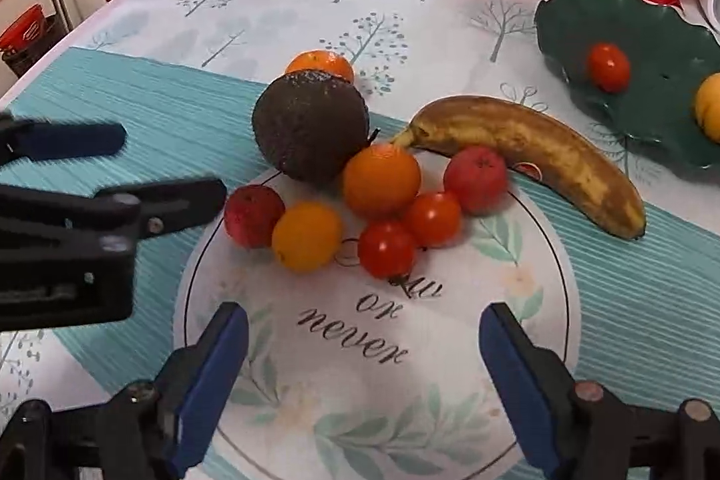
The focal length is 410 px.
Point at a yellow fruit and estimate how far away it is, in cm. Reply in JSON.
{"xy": [308, 233], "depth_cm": 18.5}
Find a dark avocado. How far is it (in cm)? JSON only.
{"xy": [312, 119], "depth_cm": 19.6}
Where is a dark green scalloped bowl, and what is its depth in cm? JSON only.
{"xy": [671, 55], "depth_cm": 28.2}
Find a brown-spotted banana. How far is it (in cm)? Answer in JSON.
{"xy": [534, 143], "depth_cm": 20.3}
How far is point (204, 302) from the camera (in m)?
0.20
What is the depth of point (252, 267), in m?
0.21
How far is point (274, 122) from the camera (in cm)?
20.2
